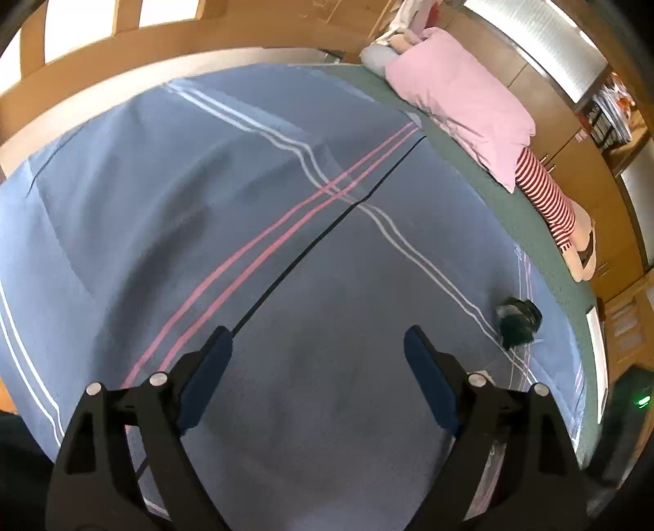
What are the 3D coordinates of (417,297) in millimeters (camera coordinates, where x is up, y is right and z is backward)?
(-32, 93, -218)

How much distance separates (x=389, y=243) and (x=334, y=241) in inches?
2.41

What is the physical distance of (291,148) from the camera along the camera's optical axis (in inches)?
9.21

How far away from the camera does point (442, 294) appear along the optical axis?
0.23 meters

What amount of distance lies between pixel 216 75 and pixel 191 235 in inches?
12.51

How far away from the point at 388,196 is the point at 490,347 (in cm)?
21.6

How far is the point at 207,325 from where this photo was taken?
14.3 centimetres

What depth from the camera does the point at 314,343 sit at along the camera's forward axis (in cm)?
16.5

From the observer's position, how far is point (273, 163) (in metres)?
0.22

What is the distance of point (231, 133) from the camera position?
8.79 inches

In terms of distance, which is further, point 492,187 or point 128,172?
point 492,187

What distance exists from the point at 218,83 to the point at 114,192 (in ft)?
0.80

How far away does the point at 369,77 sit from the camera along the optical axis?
0.56 meters

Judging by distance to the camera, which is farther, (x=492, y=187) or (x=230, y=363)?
(x=492, y=187)

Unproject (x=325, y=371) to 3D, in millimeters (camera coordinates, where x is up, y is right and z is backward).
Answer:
(-72, 6, -158)

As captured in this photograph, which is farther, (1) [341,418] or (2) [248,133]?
(2) [248,133]

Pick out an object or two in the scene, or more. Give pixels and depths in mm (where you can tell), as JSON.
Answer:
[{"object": "striped plush doll", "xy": [552, 204]}, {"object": "pink pillow", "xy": [462, 98], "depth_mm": 489}]

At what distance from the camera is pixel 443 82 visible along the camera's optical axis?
0.49m
